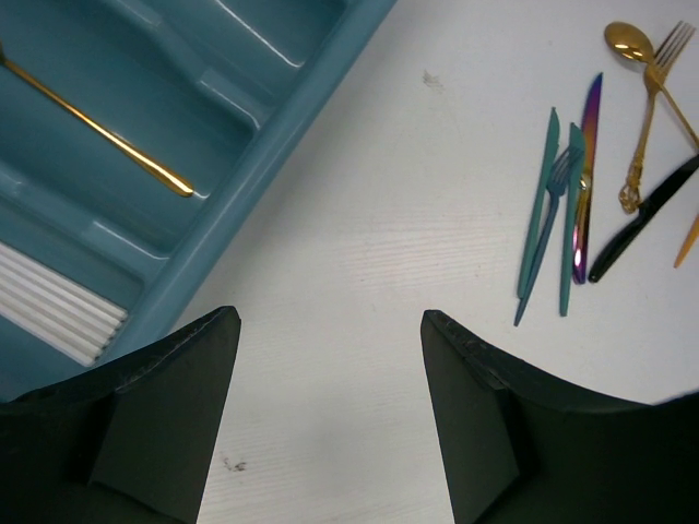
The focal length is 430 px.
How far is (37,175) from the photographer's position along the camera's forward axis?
27.5 centimetres

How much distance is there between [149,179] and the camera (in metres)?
0.298

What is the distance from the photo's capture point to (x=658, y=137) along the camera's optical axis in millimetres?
440

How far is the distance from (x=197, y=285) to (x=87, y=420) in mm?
172

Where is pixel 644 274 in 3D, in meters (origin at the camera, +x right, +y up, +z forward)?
(0.302, -0.006, 0.425)

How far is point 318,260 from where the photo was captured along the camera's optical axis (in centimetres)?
33.9

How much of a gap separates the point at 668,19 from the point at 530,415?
0.579 metres

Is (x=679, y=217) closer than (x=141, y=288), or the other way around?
(x=141, y=288)

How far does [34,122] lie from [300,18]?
200mm

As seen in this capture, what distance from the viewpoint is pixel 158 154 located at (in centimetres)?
29.8

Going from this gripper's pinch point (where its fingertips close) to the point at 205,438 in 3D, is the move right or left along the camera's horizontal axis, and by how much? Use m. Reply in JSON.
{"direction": "left", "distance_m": 0.034}

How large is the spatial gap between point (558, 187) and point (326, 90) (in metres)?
0.262

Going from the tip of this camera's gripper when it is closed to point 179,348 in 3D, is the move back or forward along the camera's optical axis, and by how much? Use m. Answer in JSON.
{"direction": "back", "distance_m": 0.046}

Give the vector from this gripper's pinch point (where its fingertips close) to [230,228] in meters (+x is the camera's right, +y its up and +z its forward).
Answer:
(-0.058, 0.039, 0.086)

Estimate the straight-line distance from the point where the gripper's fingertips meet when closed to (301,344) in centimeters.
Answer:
19.0

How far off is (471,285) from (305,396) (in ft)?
0.558

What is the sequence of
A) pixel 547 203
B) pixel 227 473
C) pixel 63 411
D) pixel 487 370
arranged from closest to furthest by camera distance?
pixel 63 411
pixel 487 370
pixel 227 473
pixel 547 203

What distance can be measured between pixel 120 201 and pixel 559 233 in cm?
37.4

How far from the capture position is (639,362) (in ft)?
1.367

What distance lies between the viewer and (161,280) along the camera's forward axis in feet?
0.748

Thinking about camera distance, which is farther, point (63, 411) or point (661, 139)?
point (661, 139)

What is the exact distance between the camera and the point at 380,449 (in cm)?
34.4

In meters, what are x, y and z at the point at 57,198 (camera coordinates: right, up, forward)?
(-0.160, 0.039, 0.235)

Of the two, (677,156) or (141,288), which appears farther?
(677,156)

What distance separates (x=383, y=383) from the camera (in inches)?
13.69

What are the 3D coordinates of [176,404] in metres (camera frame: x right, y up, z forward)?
(-0.039, -0.032, 0.099)

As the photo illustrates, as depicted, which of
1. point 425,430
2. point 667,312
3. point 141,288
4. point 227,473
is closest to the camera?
point 141,288
